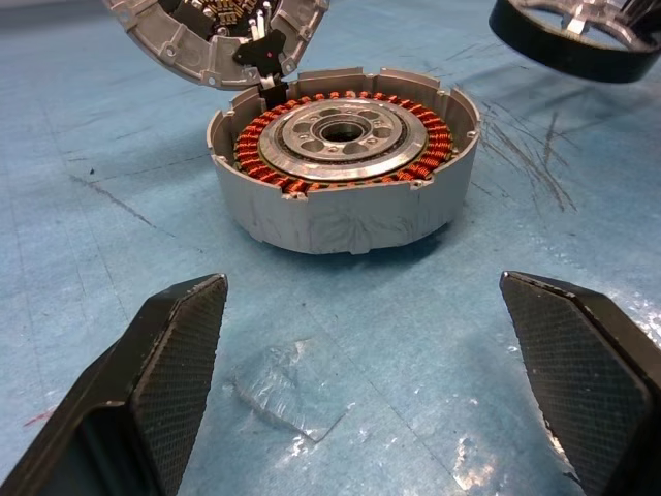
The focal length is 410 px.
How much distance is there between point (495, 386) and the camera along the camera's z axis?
0.103 meters

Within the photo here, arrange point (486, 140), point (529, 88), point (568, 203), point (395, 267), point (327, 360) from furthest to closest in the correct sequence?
point (529, 88) → point (486, 140) → point (568, 203) → point (395, 267) → point (327, 360)

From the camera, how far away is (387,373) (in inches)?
4.24

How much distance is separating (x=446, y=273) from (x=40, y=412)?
121 millimetres

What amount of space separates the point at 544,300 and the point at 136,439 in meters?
0.080

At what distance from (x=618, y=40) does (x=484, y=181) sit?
11.3cm

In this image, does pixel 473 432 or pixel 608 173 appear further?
pixel 608 173

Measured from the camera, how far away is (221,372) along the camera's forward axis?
110mm

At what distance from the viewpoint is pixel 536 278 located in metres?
0.091

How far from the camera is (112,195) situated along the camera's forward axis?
0.574 ft

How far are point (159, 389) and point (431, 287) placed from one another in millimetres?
87

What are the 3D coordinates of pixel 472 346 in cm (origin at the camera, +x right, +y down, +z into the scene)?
(3.9, 2.6, 11.2)

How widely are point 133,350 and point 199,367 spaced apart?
24 mm

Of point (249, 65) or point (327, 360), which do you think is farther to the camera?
point (249, 65)

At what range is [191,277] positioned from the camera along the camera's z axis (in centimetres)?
13.6

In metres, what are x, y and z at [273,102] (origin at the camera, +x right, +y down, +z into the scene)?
(-0.024, -0.064, 0.174)

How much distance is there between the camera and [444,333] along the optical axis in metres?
0.116

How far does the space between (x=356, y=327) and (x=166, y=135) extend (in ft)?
0.512

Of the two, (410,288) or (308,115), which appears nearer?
(410,288)

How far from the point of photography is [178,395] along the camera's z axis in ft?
0.245

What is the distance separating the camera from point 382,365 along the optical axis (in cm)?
10.9

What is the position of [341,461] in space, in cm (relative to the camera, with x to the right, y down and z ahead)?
(0.3, 4.8, 9.2)

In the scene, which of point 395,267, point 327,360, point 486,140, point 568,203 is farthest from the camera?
point 486,140
